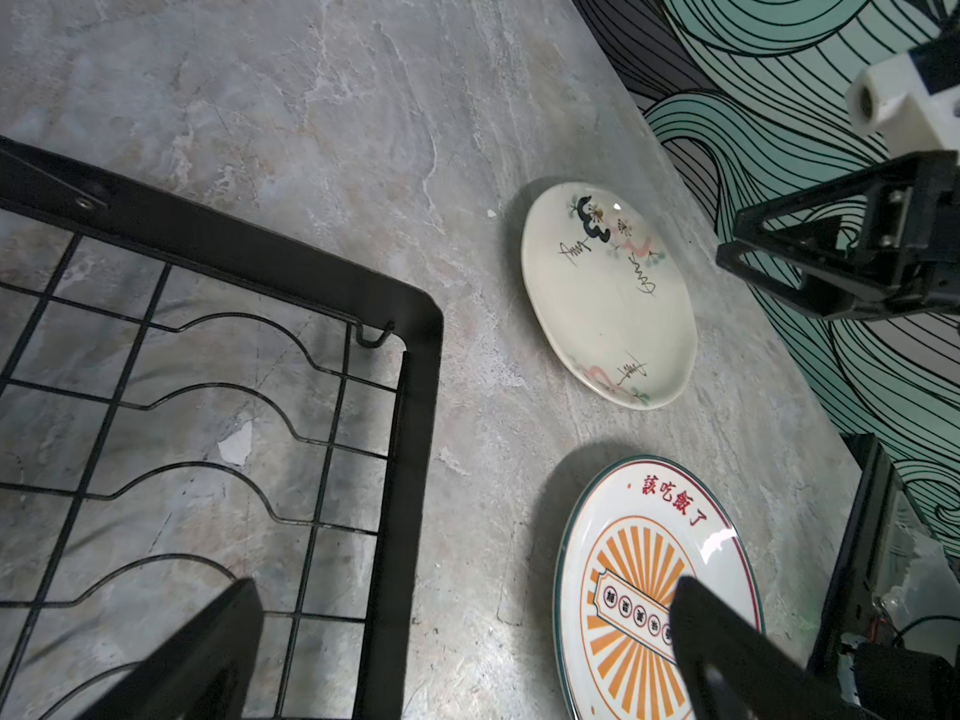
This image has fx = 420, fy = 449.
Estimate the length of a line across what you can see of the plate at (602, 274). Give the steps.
Real size ≈ 19.7 cm
Edges: (562, 184), (655, 407)
Size in pixels = √((655 - 562)² + (407 - 184)²) = 242 px
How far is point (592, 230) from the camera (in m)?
0.397
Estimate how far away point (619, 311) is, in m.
0.383
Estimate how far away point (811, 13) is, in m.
0.441
